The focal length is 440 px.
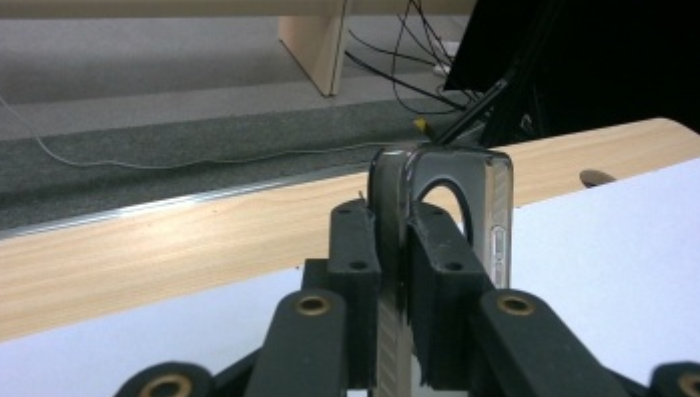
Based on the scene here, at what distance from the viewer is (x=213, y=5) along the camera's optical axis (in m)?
1.405

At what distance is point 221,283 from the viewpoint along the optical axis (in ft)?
0.996

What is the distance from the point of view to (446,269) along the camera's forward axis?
8.0 centimetres

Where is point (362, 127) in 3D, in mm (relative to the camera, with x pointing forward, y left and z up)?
(1661, -46, 269)

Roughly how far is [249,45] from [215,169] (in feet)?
2.942

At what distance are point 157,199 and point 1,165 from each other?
478 mm

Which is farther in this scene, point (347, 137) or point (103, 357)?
point (347, 137)

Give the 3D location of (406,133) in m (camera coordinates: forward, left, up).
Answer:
(1.677, -0.216, 0.249)

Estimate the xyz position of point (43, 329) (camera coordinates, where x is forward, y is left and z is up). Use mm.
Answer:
(260, 186, -80)

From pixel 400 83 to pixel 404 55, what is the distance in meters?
0.255

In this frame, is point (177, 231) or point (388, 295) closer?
point (388, 295)

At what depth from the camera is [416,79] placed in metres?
2.000

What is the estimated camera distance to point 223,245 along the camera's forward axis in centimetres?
33.0

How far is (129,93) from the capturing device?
5.352 ft

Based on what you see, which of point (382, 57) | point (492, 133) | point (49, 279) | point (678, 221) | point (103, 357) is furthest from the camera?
point (382, 57)

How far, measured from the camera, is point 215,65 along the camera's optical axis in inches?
73.24

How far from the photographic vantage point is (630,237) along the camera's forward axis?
371mm

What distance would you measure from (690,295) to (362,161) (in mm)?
1227

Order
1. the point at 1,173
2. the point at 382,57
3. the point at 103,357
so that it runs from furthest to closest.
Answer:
the point at 382,57
the point at 1,173
the point at 103,357

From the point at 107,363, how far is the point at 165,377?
0.693 feet

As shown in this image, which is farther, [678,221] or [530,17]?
[530,17]

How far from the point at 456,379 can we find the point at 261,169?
4.510 ft

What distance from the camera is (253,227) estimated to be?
348 mm
